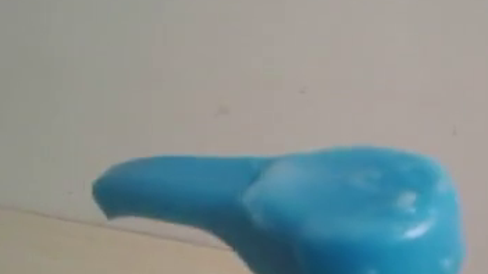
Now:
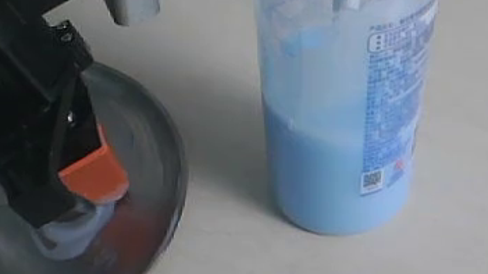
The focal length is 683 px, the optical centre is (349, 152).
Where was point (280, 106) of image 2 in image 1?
out of view
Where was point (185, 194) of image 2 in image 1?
out of view
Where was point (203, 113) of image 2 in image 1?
out of view
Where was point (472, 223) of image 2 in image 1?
out of view
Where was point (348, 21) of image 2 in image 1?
out of view
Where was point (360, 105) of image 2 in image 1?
out of view
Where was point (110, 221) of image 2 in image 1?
out of view
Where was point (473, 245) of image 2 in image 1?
out of view
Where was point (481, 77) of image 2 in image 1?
out of view
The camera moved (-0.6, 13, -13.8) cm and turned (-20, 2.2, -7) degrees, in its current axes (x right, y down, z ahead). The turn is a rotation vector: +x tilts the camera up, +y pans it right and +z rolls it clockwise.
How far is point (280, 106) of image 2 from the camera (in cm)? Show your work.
In image 1: out of view, so can't triangulate
Depth ≈ 32.3 cm
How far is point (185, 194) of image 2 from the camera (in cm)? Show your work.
In image 1: out of view, so can't triangulate
Depth ≈ 39.0 cm
